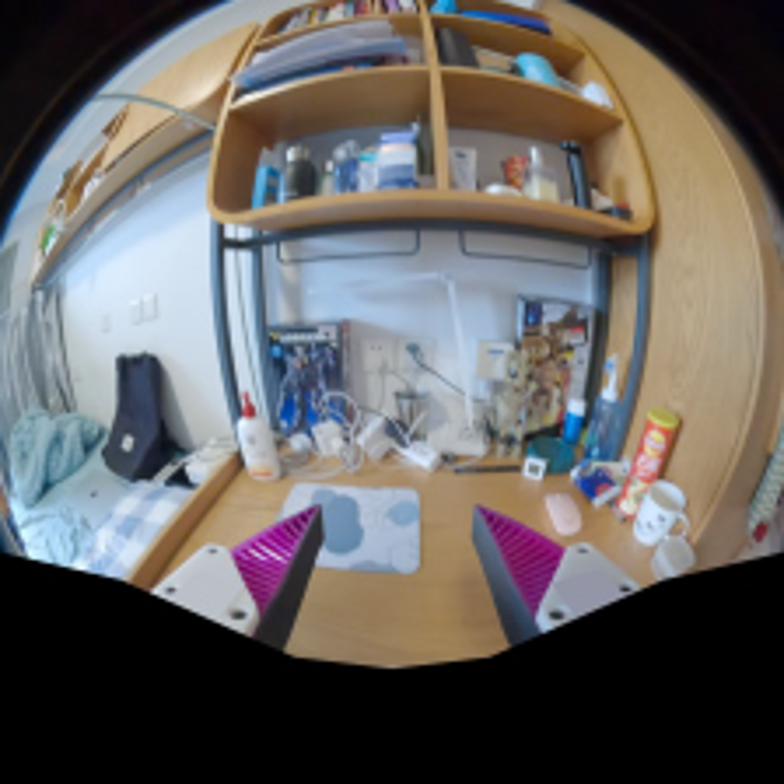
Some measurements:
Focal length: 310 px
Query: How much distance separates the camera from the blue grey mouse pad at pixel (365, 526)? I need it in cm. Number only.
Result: 50.7
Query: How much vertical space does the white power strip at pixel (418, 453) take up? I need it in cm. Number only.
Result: 4.6
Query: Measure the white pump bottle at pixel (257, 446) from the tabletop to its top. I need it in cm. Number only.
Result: 16.7
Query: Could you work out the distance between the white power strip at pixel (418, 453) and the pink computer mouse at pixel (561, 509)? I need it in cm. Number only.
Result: 33.1
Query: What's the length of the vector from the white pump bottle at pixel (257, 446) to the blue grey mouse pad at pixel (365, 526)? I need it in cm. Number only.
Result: 28.2
